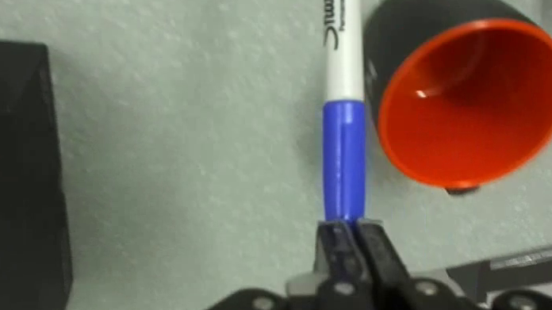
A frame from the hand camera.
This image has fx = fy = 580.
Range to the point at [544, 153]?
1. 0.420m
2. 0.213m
1
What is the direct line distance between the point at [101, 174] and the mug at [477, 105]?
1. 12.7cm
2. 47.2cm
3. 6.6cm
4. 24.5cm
4
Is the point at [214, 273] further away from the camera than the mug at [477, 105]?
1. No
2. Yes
2
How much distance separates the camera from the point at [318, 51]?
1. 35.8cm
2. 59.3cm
1
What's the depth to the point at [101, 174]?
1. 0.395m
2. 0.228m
1
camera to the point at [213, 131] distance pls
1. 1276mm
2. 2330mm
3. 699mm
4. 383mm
4
